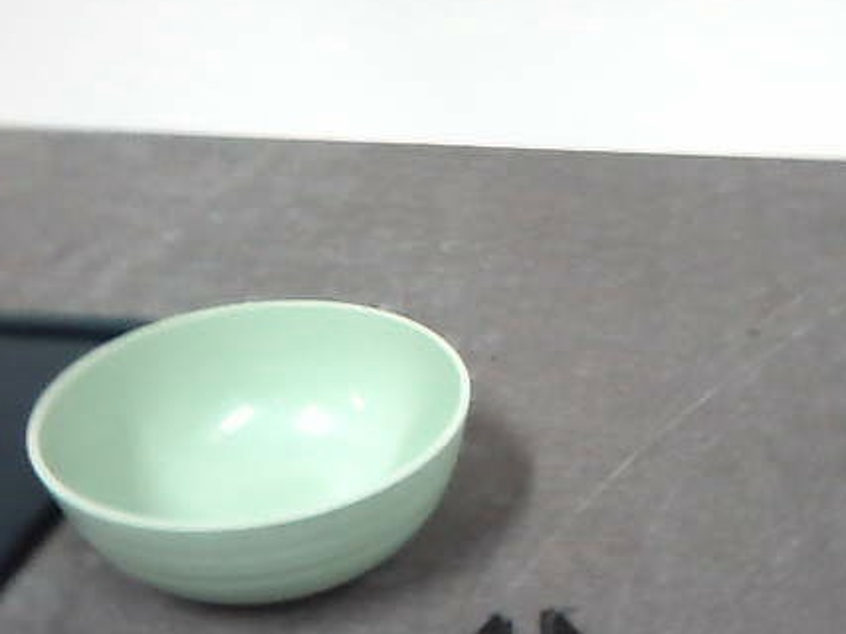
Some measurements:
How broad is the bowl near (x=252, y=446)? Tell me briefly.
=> Somewhere near 4.9 inches.
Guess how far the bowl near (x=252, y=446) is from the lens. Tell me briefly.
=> Close to 14.1 inches.
